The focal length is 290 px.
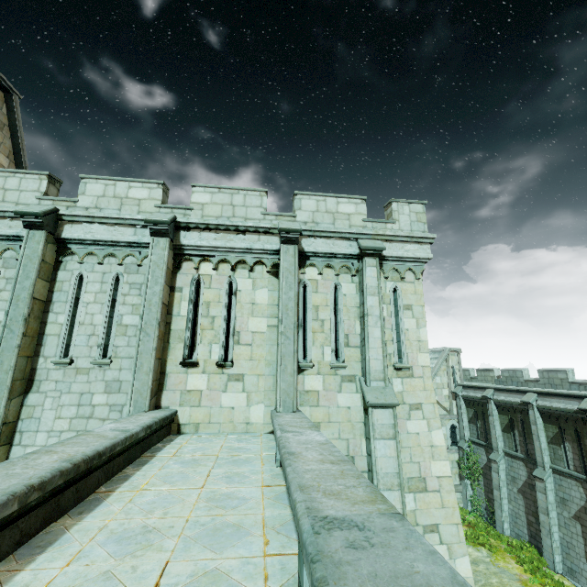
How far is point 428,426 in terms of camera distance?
8281mm

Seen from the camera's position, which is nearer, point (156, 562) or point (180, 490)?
point (156, 562)

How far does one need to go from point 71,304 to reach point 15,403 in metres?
2.64

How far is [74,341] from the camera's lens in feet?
25.7

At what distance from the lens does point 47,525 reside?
3.13 m

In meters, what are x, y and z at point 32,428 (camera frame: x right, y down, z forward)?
(-6.39, 3.31, 7.19)

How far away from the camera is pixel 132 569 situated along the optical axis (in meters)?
2.49

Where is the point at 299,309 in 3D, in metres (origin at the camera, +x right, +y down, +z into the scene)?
(0.18, 0.48, 8.76)

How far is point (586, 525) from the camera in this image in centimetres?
1614

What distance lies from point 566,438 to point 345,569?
23.8m

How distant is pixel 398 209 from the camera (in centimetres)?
974

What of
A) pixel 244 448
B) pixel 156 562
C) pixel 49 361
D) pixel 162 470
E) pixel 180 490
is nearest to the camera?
pixel 156 562

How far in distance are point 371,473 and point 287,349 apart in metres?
3.80

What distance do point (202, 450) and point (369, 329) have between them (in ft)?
17.3

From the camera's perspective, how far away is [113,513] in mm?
3480

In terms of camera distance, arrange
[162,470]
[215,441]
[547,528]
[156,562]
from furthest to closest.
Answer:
[547,528] > [215,441] > [162,470] > [156,562]

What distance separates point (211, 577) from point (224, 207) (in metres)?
8.43

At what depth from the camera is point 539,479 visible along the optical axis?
18.5 meters

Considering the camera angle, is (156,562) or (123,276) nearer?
(156,562)

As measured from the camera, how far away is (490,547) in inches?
741

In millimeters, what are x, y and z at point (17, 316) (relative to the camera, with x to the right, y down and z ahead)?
(-6893, 585, 7340)

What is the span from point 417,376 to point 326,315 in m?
3.22

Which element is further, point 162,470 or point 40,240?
point 40,240
